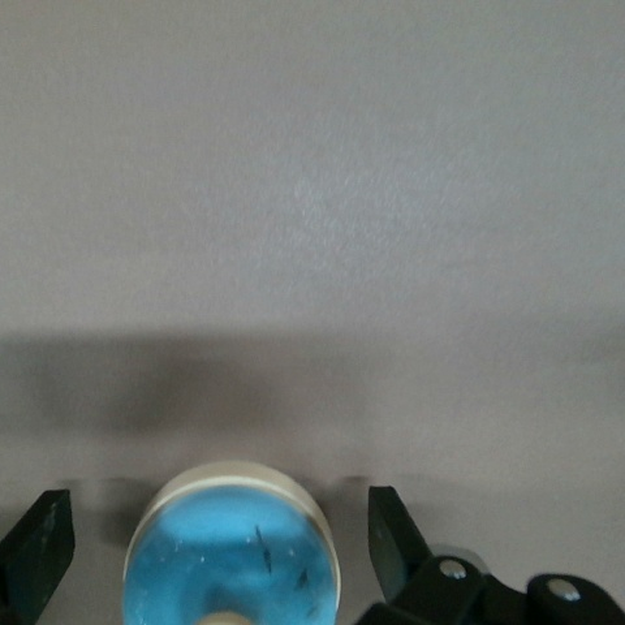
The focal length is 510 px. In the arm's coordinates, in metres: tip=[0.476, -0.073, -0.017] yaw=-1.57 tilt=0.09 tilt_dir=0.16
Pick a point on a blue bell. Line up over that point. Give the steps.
Blue bell: pixel (228, 552)
Spot straight below the gripper: (219, 497)
Gap right in the picture ~ 0.005 m
Gap up in the picture ~ 0.000 m
Picture right, in the arm's axes = (cos(yaw), sin(yaw)) = (cos(-1.57), sin(-1.57)) = (0.001, -1.000)
Picture up, in the arm's axes = (-sin(yaw), cos(yaw)) = (1.000, 0.001)
Move = gap right * picture right + gap up * picture up = 0.005 * (0.001, -1.000) + 0.000 * (1.000, 0.001) = (0.000, -0.005) m
New position = tip + move = (0.476, -0.073) + (0.000, -0.005) = (0.476, -0.078) m
Length of the move = sqrt(0.000**2 + (-0.005)**2) = 0.005 m
Already lined up (within 0.02 m)? 0.005 < 0.02, so yes
